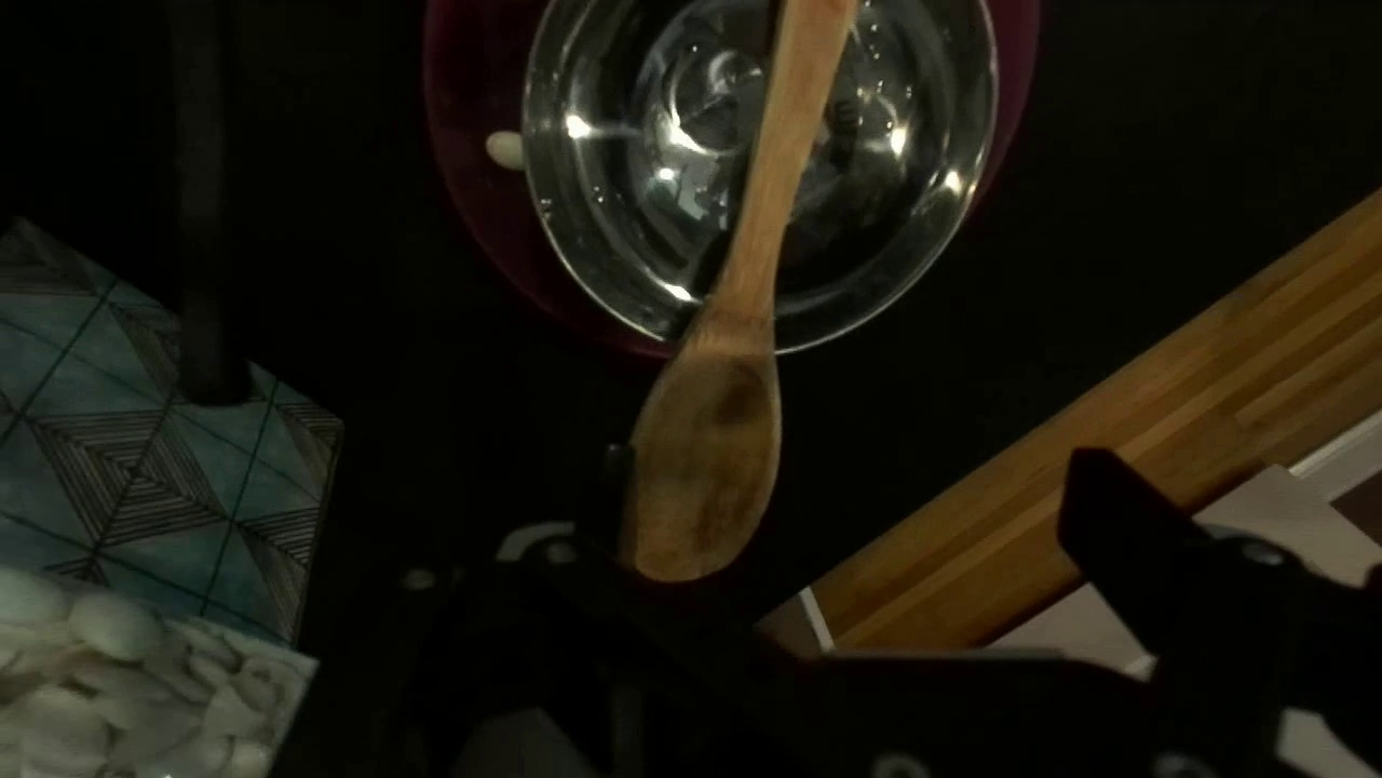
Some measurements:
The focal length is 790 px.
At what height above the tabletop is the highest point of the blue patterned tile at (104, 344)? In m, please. 0.039
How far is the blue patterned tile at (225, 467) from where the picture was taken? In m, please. 0.236
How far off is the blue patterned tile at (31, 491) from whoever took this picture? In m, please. 0.182
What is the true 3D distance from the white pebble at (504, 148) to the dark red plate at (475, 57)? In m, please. 0.027
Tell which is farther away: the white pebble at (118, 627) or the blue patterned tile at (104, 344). blue patterned tile
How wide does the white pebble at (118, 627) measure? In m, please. 0.011
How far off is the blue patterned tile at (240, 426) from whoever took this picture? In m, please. 0.252
